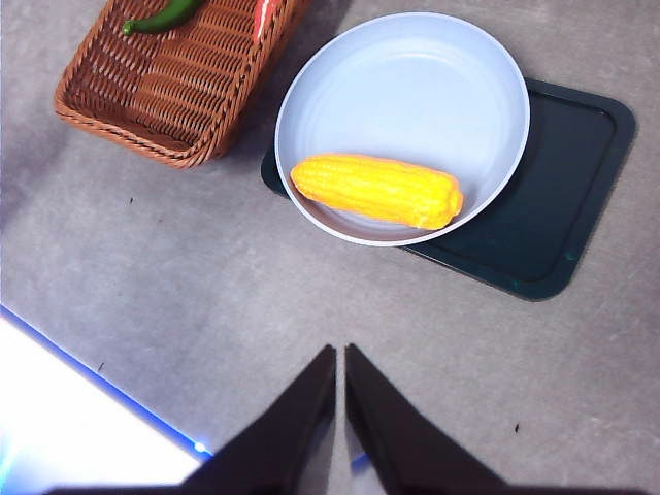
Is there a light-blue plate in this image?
yes
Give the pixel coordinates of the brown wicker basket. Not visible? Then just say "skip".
x=156, y=93
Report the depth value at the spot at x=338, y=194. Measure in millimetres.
approx. 347 mm
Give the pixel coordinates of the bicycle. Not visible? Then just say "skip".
skip
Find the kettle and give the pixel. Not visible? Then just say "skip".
skip
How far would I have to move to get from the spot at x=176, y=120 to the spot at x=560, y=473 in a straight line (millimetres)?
approx. 430 mm
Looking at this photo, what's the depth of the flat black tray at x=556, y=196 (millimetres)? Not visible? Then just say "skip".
approx. 341 mm
